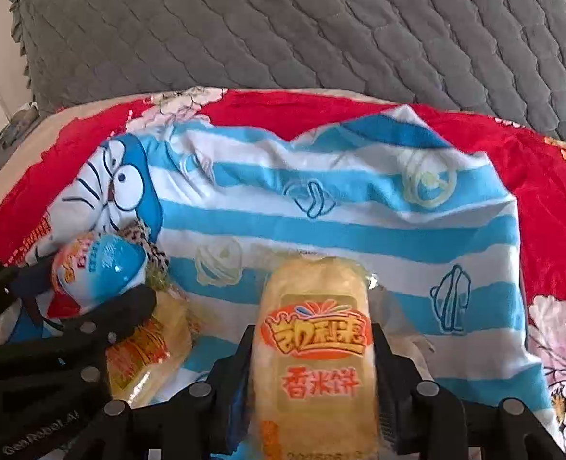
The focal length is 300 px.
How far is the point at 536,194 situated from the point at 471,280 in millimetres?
136

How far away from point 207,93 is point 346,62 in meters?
0.18

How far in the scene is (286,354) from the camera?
8.7 cm

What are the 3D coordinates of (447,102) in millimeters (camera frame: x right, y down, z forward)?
(214, -178, 325)

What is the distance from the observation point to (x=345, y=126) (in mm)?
177

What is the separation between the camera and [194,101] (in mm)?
313

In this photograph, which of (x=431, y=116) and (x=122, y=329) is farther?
(x=431, y=116)

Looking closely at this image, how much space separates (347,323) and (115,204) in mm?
200

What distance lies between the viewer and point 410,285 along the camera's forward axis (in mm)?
157

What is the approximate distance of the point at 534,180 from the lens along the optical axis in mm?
185

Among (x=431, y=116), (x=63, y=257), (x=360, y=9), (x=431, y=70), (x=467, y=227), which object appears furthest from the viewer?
(x=431, y=70)

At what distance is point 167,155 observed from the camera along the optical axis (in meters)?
0.21

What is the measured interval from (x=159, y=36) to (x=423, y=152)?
42.6 cm

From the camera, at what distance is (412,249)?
0.17 m

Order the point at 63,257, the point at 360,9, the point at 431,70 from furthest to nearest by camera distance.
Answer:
the point at 431,70, the point at 360,9, the point at 63,257

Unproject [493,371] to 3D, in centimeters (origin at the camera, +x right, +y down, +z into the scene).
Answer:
(8.9, 5.9, 9.1)

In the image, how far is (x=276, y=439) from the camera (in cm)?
7.1

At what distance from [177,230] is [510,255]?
0.696ft

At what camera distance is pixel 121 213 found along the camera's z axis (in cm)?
20.8

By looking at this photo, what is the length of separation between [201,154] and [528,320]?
0.793 feet

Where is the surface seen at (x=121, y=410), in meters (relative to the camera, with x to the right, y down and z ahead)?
(-0.047, 0.048, 0.062)

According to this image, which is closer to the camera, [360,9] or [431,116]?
[431,116]

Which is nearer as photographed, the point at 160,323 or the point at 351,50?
the point at 160,323
